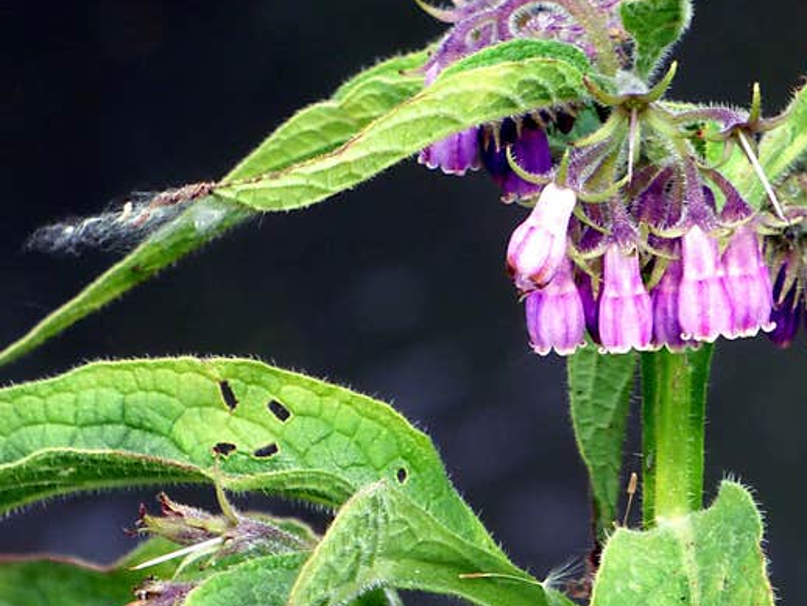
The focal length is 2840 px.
Along the camera's viewing axis, the drooping flower @ x=747, y=284 is thirty-five centimetres out.
The image puts the green stem @ x=673, y=432 at a depth of thirty-eight centimetres.
The drooping flower @ x=747, y=284 and the green stem @ x=673, y=432 are three centimetres apart.
